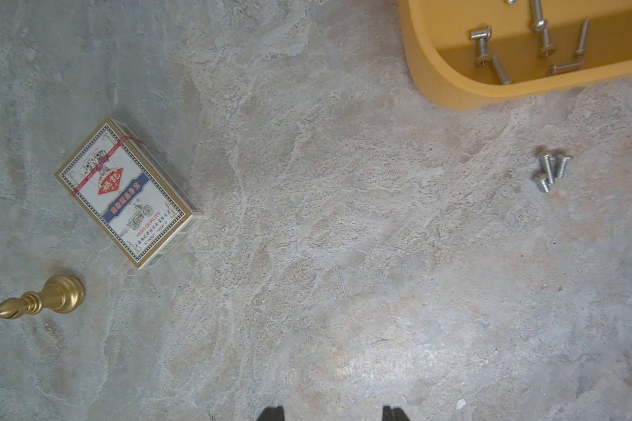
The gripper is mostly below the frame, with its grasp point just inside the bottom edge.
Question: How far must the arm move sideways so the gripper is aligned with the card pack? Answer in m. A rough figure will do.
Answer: Left: 0.15 m.

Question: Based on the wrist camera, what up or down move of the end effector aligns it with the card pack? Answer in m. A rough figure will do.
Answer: Up: 0.02 m.

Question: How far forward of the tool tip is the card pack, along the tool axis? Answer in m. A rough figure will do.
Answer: 0.15 m.

